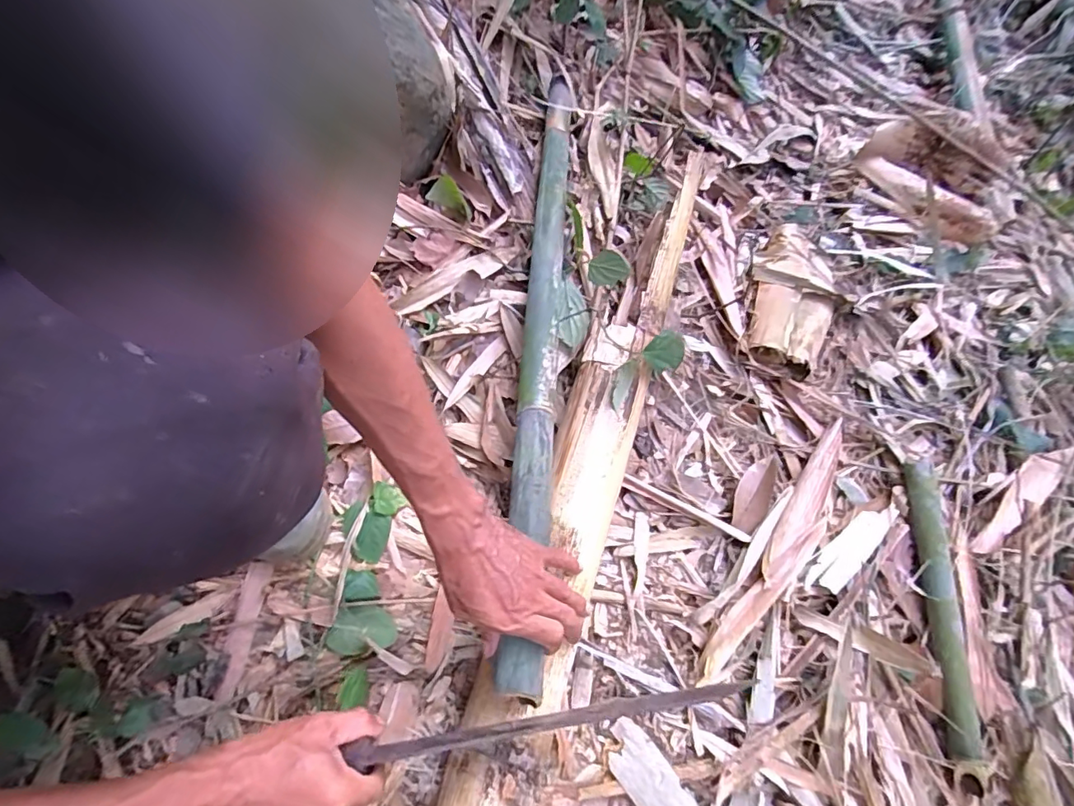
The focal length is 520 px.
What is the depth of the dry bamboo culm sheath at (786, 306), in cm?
85.8
